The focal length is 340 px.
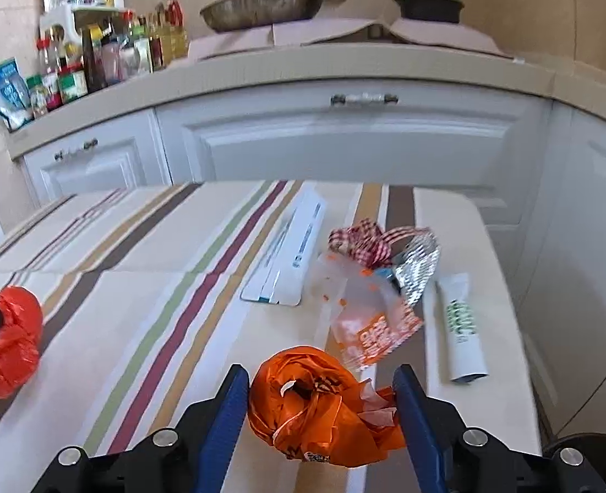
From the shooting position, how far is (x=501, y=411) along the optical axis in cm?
14.3

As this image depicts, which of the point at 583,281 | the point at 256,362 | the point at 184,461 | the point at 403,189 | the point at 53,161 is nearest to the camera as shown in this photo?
the point at 184,461

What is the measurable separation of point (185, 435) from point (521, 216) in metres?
0.83

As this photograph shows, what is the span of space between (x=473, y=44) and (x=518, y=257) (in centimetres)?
53.4

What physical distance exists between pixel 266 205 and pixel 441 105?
41.2 cm

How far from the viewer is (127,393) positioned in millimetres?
177

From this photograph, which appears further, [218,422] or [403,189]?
[403,189]

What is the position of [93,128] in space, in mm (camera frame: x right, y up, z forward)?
(-427, 255, 572)

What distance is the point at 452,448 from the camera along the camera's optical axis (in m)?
0.07

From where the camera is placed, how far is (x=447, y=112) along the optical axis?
57.1cm

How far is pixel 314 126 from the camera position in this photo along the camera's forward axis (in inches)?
23.70

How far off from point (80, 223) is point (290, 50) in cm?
43.0

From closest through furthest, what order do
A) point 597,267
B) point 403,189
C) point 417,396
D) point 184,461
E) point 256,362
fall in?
1. point 184,461
2. point 417,396
3. point 256,362
4. point 403,189
5. point 597,267

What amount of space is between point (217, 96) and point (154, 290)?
435 mm

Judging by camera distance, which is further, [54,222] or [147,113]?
[147,113]

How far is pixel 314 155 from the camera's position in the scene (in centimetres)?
63.0

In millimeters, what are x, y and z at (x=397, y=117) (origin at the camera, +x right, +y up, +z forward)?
(170, 245, 586)

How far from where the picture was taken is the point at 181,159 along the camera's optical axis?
63.7 cm

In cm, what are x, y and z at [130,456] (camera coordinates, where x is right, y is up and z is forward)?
(-4.2, -4.7, 6.1)

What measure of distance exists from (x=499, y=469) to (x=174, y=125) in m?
0.68

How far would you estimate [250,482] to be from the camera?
129 mm

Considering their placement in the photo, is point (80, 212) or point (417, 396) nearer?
point (417, 396)

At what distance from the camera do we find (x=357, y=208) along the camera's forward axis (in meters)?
0.36
